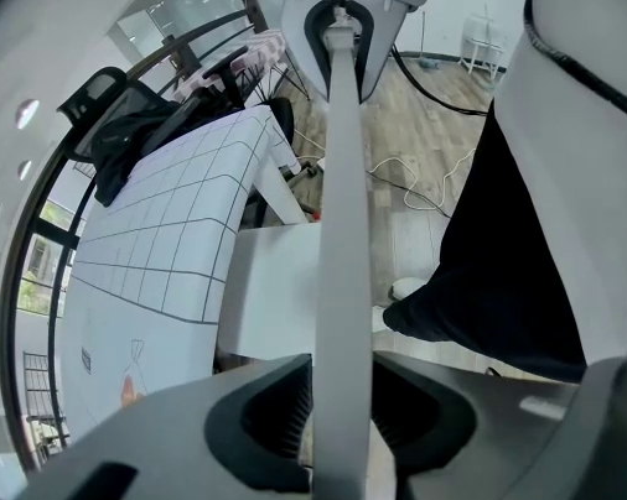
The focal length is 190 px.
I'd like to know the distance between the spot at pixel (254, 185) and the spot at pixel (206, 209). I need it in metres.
0.214

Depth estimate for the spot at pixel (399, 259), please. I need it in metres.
0.867

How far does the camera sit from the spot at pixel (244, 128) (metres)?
0.282

